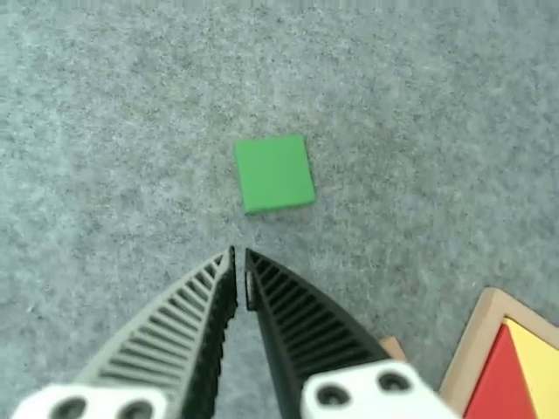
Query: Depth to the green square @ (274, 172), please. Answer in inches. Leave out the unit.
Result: 6.8
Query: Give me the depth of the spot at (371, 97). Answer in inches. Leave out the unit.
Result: 7.5
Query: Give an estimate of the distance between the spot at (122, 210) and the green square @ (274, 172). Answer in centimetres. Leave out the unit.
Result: 6.6
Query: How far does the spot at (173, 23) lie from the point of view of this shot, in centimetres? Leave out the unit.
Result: 17.6
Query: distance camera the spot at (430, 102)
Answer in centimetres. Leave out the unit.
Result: 19.7
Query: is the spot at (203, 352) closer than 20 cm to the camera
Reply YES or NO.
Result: YES.
